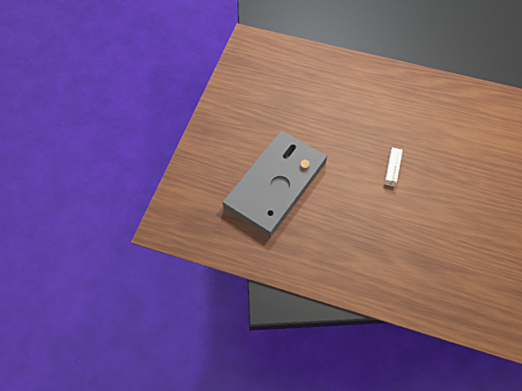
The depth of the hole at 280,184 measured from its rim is 5 millimeters.
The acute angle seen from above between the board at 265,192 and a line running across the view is 55 deg.
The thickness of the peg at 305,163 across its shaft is 12 millimeters.
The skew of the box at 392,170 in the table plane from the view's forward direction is 17 deg.
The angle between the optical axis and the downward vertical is 28 deg.
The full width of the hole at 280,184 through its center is 26 millimeters.
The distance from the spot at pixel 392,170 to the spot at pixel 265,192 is 176 millimeters.
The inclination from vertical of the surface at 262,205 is 90 deg.
